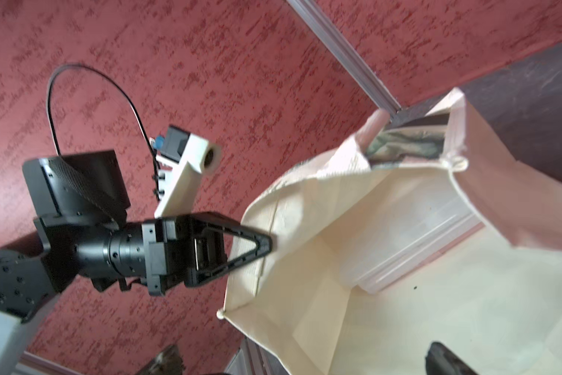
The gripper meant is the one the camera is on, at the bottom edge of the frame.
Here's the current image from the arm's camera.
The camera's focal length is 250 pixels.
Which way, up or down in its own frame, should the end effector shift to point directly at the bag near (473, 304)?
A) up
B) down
B

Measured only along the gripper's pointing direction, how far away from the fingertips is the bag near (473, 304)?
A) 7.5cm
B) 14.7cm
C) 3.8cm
B

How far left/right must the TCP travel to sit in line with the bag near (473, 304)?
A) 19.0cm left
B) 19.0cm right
B

